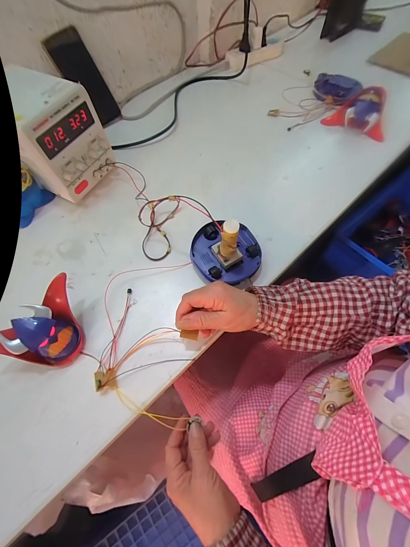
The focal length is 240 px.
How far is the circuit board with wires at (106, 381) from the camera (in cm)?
31.4
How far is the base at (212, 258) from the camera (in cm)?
38.3
